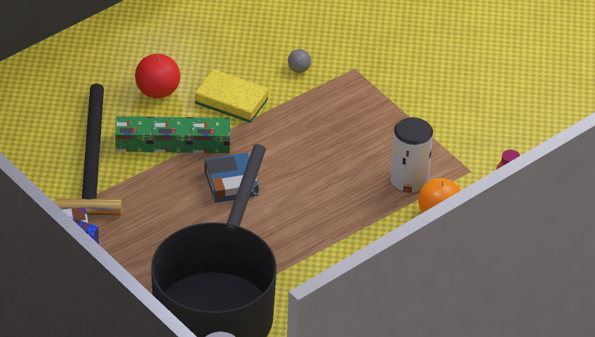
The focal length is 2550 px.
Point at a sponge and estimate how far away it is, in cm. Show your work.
Pixel: (231, 95)
Opposite edges: (200, 85), (262, 106)
Apparent span = √((262 − 200)² + (106 − 85)²) = 65 px
Physical span ≈ 11.6 cm
Distance = focal length × physical span ÷ apparent span = 2550 × 11.6 ÷ 65 = 455.1 cm
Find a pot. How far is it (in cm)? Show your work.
Pixel: (219, 272)
Opposite edges: (163, 240), (263, 240)
Apparent span = 263 − 163 = 100 px
Physical span ≈ 16.0 cm
Distance = focal length × physical span ÷ apparent span = 2550 × 16.0 ÷ 100 = 408.0 cm
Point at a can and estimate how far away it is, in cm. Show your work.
Pixel: (411, 154)
Opposite edges: (408, 191), (414, 117)
Apparent span = √((414 − 408)² + (191 − 117)²) = 74 px
Physical span ≈ 13.1 cm
Distance = focal length × physical span ÷ apparent span = 2550 × 13.1 ÷ 74 = 451.4 cm
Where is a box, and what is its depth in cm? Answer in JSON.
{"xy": [226, 176], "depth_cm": 433.7}
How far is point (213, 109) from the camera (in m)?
4.50
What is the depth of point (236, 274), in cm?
420.1
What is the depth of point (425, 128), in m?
4.30
